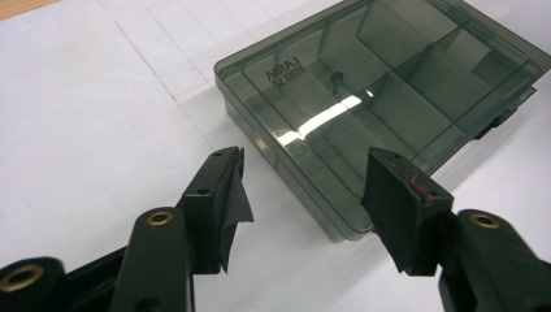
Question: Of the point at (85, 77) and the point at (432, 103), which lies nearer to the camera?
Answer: The point at (432, 103)

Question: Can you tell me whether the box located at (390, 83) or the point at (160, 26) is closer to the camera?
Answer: The box located at (390, 83)

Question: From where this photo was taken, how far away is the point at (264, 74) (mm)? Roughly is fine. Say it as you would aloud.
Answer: One hundred seventy-nine millimetres

